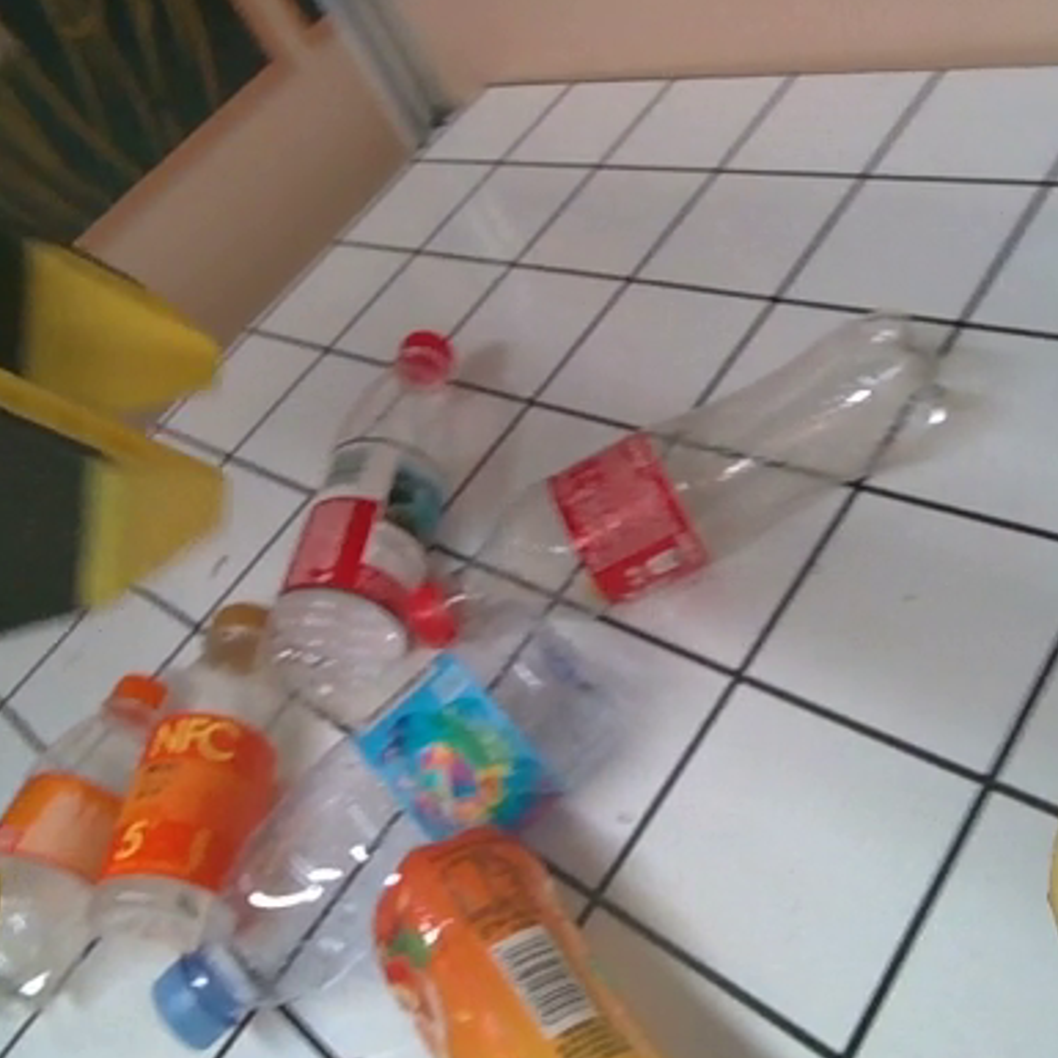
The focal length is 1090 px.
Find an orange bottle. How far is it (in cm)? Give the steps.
Position in the image: (487, 968)
Opposite edges: (433, 1045), (583, 949)
Size in the image = sqrt((583 - 433)^2 + (1045 - 949)^2) = 178 px
Physical size ≈ 5.3 cm
Distance = focal length * physical size / size in the image = 1090 * 5.3 / 178 = 32.5 cm
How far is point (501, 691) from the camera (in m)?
0.435
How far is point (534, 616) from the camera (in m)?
0.494
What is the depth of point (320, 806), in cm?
47.6
